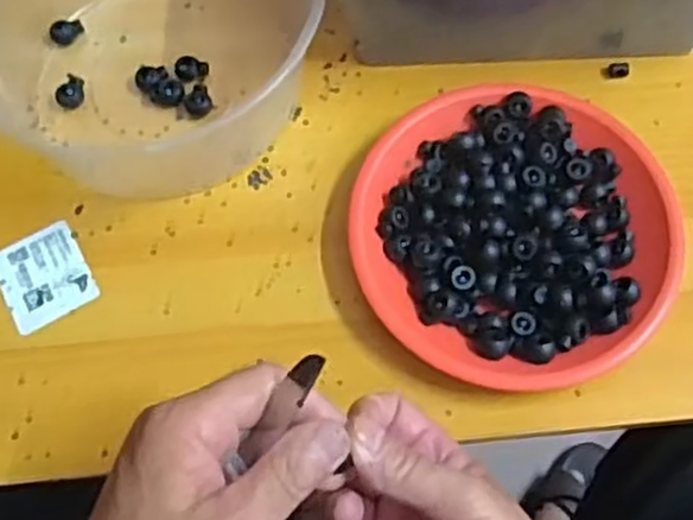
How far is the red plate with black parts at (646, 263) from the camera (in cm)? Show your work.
Opposite edges: (347, 237), (685, 237)
True span ≈ 21.0 cm
Span in the image = 685 - 347 = 338 px
Focal length ≈ 830 px
Depth = focal length · true span / span in the image = 830 · 21.0 / 338 = 51.6 cm
